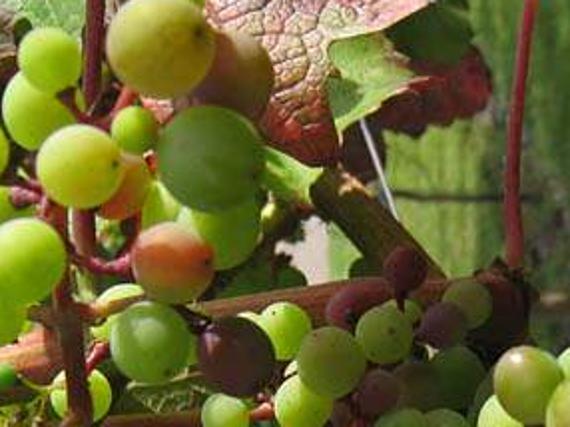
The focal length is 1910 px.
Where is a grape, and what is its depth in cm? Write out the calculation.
Location: (210, 158)
Opposite edges: (160, 134), (258, 182)
Span in the image = √((258 - 160)² + (182 - 134)²) = 109 px
Actual span ≈ 1.4 cm
Distance from the camera = focal length × actual span / span in the image = 1910 × 1.4 / 109 = 24.5 cm
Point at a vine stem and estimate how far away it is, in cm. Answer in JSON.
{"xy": [515, 126], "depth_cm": 36.4}
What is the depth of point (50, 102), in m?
0.265
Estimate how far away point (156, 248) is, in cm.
25.5
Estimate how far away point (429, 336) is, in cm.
29.9
